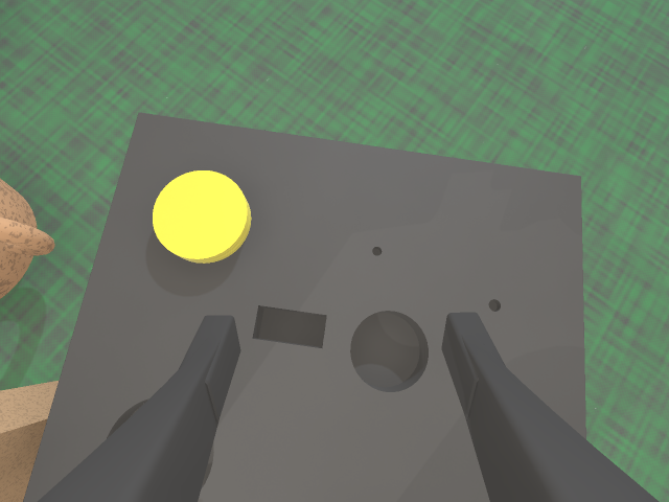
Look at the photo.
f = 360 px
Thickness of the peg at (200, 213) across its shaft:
4.0 centimetres
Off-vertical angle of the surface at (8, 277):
11°
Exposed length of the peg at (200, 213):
0.9 centimetres
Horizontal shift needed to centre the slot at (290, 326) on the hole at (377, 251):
5.1 centimetres
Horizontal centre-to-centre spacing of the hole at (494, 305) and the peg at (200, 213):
13.5 centimetres
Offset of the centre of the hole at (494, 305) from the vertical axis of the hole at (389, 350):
5.2 centimetres
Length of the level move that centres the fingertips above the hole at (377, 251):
4.1 centimetres
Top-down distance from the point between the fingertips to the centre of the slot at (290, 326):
2.0 centimetres
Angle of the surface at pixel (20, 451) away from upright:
0°
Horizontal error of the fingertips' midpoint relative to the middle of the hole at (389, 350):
2.4 centimetres
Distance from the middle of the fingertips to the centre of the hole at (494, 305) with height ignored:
7.2 centimetres
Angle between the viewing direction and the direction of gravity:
13°
